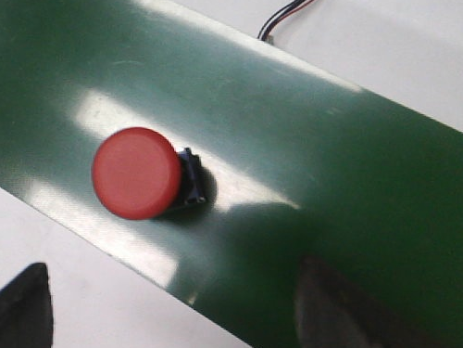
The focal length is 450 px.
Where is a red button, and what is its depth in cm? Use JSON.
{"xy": [135, 169], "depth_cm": 17.7}
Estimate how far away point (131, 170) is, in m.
0.177
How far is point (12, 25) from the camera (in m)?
0.286
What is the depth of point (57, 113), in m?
0.273
